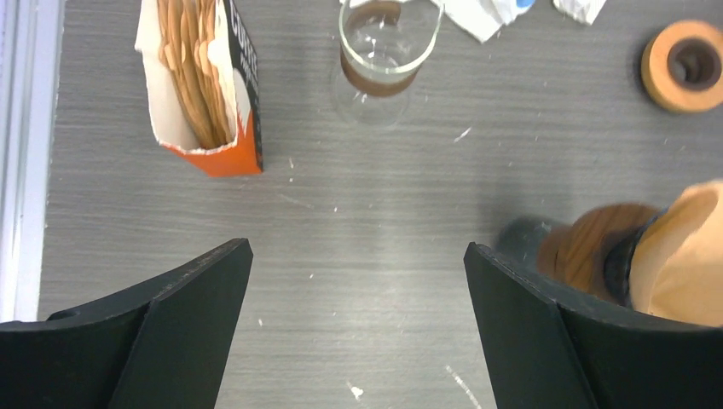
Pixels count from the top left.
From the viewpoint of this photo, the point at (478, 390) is 38.3 centimetres away.
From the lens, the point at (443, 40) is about 40.5 centimetres away.
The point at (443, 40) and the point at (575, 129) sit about 17.7 centimetres from each other.
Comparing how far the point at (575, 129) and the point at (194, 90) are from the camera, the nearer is the point at (194, 90).
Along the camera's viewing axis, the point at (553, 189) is 40.2 centimetres out.
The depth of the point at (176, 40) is 27.6 centimetres.
